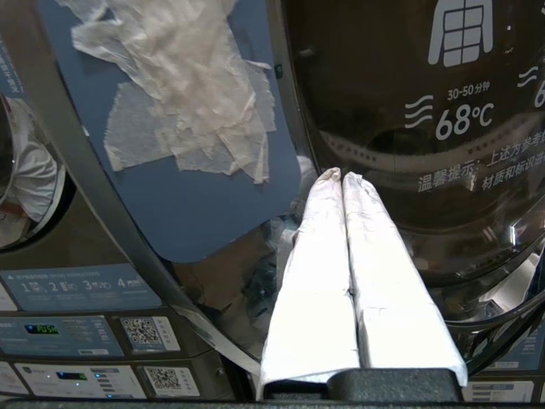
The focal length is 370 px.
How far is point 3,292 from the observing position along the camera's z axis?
2.398ft

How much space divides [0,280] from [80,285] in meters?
0.16

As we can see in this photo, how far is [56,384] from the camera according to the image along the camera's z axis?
0.84 metres

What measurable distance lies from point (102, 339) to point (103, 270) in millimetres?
174

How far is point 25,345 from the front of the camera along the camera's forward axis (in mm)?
797

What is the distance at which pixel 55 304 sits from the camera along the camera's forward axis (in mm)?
714

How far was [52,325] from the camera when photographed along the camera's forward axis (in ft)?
2.44

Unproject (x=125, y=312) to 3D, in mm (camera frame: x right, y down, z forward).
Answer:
(-263, 195, 691)

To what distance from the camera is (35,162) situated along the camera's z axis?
1.880 feet

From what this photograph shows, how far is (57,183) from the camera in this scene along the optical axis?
583mm

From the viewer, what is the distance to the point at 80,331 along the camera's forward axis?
0.73 meters

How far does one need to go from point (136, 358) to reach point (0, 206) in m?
0.36

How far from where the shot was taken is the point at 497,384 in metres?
0.56

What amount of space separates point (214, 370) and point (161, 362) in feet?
0.34

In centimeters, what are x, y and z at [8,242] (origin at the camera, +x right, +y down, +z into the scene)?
(-44.2, 6.5, 66.5)

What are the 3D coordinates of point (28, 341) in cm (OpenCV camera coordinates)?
(-48.7, 27.6, 78.8)
